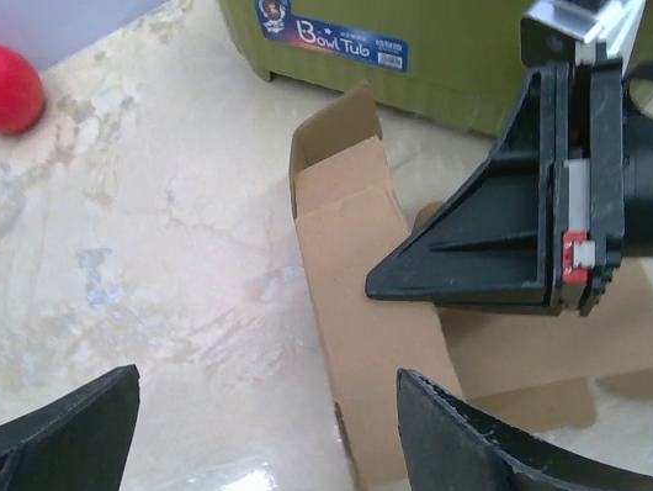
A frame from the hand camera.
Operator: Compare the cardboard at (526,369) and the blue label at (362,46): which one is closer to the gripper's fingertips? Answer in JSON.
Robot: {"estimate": "cardboard"}
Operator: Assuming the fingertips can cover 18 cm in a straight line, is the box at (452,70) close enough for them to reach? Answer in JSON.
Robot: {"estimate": false}
